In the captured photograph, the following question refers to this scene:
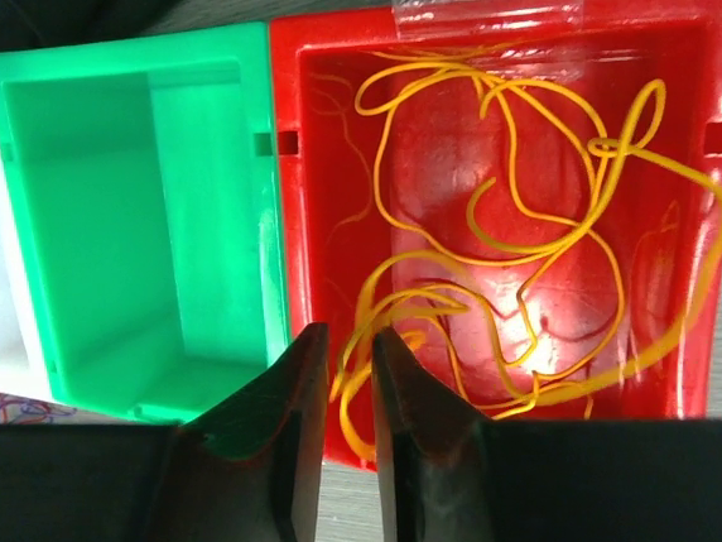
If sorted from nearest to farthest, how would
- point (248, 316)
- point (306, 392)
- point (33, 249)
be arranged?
1. point (306, 392)
2. point (33, 249)
3. point (248, 316)

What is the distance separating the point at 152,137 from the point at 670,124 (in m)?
0.221

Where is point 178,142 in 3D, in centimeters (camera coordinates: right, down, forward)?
(-8.9, -6.3, 26.5)

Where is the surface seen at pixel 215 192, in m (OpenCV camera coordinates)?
(-0.071, -0.038, 0.267)

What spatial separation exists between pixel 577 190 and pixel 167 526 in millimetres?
195

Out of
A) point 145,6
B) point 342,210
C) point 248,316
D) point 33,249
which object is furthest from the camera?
point 248,316

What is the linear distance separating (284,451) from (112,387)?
0.197 m

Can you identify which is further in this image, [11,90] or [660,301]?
[11,90]

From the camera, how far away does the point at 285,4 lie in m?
0.230

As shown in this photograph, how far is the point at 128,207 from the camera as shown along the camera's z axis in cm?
25.3

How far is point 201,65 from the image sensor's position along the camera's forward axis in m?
0.167

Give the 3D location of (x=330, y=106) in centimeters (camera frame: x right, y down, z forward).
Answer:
(-1.0, -5.2, 17.2)

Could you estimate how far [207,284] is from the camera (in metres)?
0.283

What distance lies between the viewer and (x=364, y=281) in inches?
8.28

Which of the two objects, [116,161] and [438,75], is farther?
[116,161]

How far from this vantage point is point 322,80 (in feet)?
0.542

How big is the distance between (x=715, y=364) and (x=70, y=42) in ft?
0.986

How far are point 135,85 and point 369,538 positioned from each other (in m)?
0.259

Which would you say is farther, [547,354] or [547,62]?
[547,354]

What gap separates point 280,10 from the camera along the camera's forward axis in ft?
0.760

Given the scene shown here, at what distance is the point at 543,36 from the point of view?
0.436ft

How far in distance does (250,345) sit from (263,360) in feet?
0.034

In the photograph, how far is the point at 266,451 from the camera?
6.9 cm
